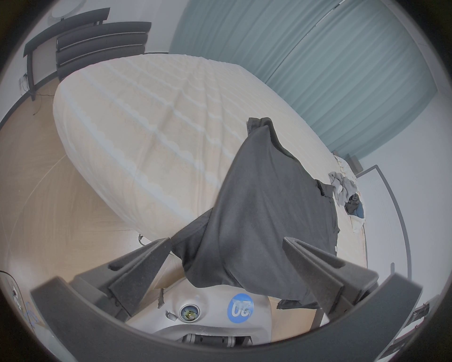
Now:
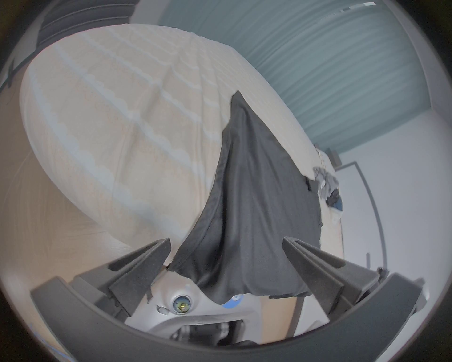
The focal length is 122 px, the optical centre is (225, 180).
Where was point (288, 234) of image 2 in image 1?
[290, 235]
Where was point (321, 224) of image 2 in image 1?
[337, 230]
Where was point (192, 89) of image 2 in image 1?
[199, 107]
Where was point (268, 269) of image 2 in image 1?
[266, 262]
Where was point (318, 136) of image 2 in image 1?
[335, 143]
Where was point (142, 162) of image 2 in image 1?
[157, 158]
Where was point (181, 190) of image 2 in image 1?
[184, 179]
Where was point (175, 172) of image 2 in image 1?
[180, 166]
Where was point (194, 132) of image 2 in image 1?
[198, 139]
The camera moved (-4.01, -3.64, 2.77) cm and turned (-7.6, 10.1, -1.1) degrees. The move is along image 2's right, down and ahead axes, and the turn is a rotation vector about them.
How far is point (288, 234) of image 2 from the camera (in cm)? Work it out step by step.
Match in image 1: (290, 235)
Lens distortion: too large to triangulate
Depth by eye: about 23.7 cm
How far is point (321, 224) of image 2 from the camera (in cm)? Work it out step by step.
Match in image 1: (337, 230)
Lens distortion: too large to triangulate
Depth by eye: about 43.6 cm
